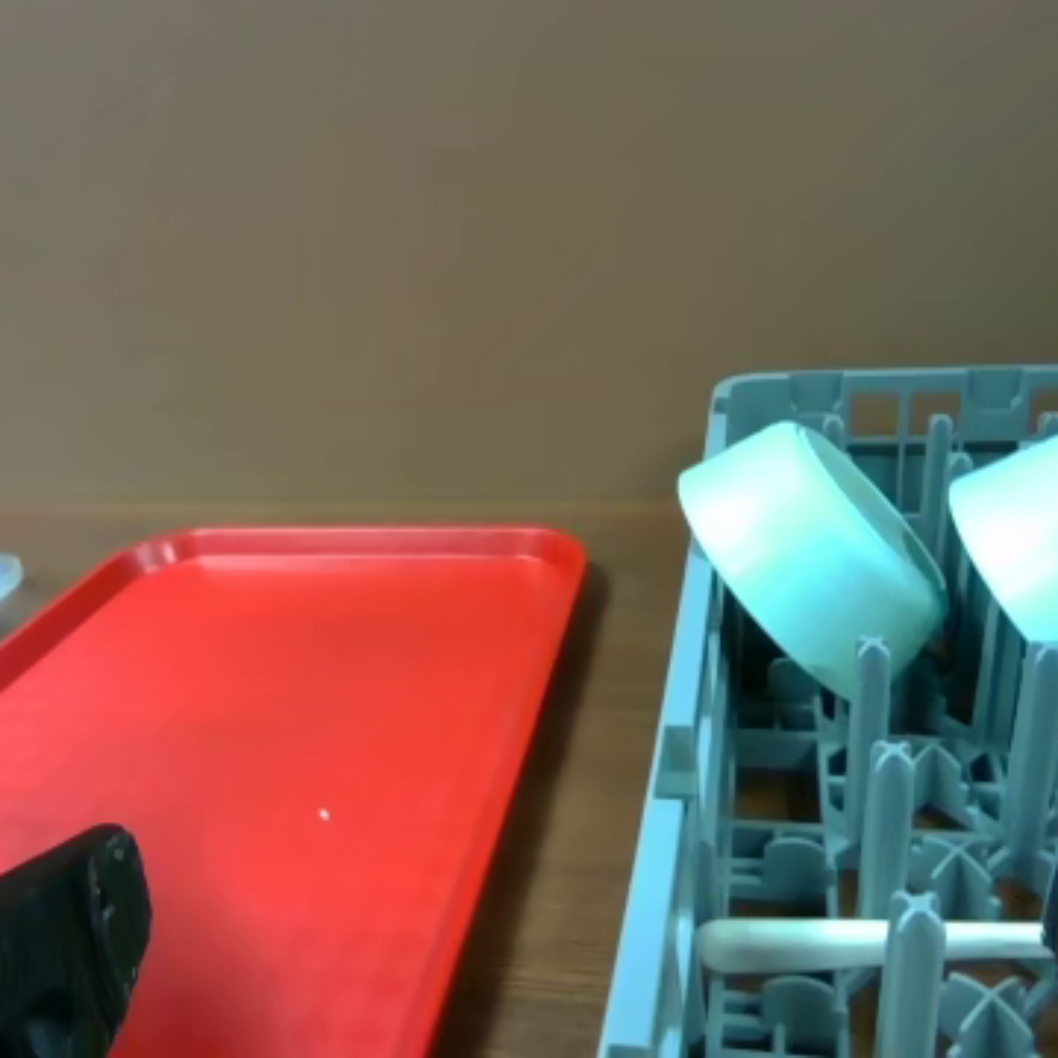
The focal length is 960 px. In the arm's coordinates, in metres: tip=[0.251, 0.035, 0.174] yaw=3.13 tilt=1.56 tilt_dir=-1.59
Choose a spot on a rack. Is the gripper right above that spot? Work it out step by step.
Rack: at (697, 739)
Going straight down, the gripper lands: below the image
Offset right in the image: about 0.019 m
Offset up in the image: about 0.140 m
Image right, in the arm's axes = (cos(yaw), sin(yaw)) = (cos(3.13), sin(3.13)) = (-1.000, 0.012)
Image up, in the arm's axes = (-sin(yaw), cos(yaw)) = (-0.012, -1.000)
Move = offset right * image right + offset up * image up = 0.019 * (-1.000, 0.012) + 0.140 * (-0.012, -1.000) = (-0.021, -0.140) m
Target = tip + move = (0.251, 0.035) + (-0.021, -0.140) = (0.230, -0.105) m
Distance to move = sqrt((-0.021)^2 + (-0.140)^2) = 0.142 m
Lined up (within 0.02 m)? 0.142 >= 0.02, so no
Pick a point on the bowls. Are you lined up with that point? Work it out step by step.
Bowls: at (815, 545)
Going straight down, the gripper lands: below the image
Offset right in the image: about 0.068 m
Offset up in the image: about 0.229 m
Image right, in the arm's axes = (cos(yaw), sin(yaw)) = (cos(3.13), sin(3.13)) = (-1.000, 0.012)
Image up, in the arm's axes = (-sin(yaw), cos(yaw)) = (-0.012, -1.000)
Move = offset right * image right + offset up * image up = 0.068 * (-1.000, 0.012) + 0.229 * (-0.012, -1.000) = (-0.071, -0.228) m
Target = tip + move = (0.251, 0.035) + (-0.071, -0.228) = (0.180, -0.193) m
Distance to move = sqrt((-0.071)^2 + (-0.228)^2) = 0.239 m
Lined up (within 0.02 m)? 0.239 >= 0.02, so no
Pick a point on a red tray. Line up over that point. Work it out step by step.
Red tray: at (260, 706)
Going straight down, the gripper lands: below the image
Offset right in the image: about -0.176 m
Offset up in the image: about 0.301 m
Image right, in the arm's axes = (cos(yaw), sin(yaw)) = (cos(3.13), sin(3.13)) = (-1.000, 0.012)
Image up, in the arm's axes = (-sin(yaw), cos(yaw)) = (-0.012, -1.000)
Move = offset right * image right + offset up * image up = -0.176 * (-1.000, 0.012) + 0.301 * (-0.012, -1.000) = (0.172, -0.303) m
Target = tip + move = (0.251, 0.035) + (0.172, -0.303) = (0.423, -0.268) m
Distance to move = sqrt(0.172^2 + (-0.303)^2) = 0.348 m
Lined up before the move (within 0.02 m)? 0.348 >= 0.02, so no
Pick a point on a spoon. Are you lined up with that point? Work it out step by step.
Spoon: at (815, 941)
Going straight down, the gripper lands: below the image
Offset right in the image: about 0.050 m
Offset up in the image: about 0.121 m
Image right, in the arm's axes = (cos(yaw), sin(yaw)) = (cos(3.13), sin(3.13)) = (-1.000, 0.012)
Image up, in the arm's axes = (-sin(yaw), cos(yaw)) = (-0.012, -1.000)
Move = offset right * image right + offset up * image up = 0.050 * (-1.000, 0.012) + 0.121 * (-0.012, -1.000) = (-0.051, -0.120) m
Target = tip + move = (0.251, 0.035) + (-0.051, -0.120) = (0.200, -0.085) m
Distance to move = sqrt((-0.051)^2 + (-0.120)^2) = 0.130 m
Lined up (within 0.02 m)? 0.130 >= 0.02, so no
